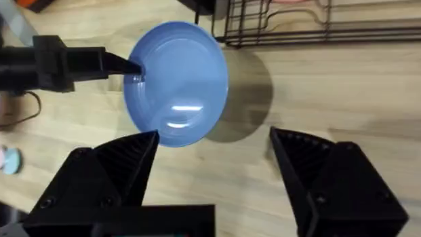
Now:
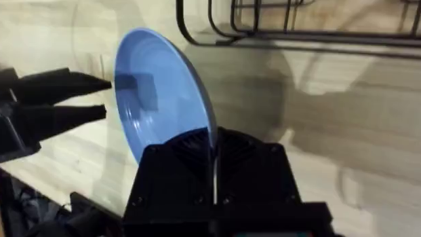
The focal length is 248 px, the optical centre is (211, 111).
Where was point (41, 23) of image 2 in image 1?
hidden
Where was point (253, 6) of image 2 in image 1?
[239, 16]
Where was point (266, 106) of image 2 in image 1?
[248, 83]
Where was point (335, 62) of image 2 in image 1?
[291, 47]
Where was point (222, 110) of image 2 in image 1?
hidden
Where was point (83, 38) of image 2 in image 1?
hidden
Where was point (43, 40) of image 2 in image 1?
hidden
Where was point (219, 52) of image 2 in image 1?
hidden
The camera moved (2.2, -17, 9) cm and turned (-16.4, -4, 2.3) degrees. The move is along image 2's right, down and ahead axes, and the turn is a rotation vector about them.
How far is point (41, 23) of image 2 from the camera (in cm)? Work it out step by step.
In image 1: hidden, so can't triangulate
Depth ≈ 52.3 cm
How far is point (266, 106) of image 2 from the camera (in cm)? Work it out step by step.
In image 1: (248, 83)
Lens distortion: small
Corrected for the turn = (248, 83) rotated by (16.4, 4, -2.3) degrees = (267, 4)
Disparity in y = 4 - 106 = -102 px
Pixels from centre = 4 - 111 = -107 px
Depth = (focal length · move down - pixels from centre · move ahead) / disparity = (248 · (-17) - (-107) · 9) / (-102) = (-4216 - (-963)) / (-102) = -3253 / (-102) = 31.9 cm
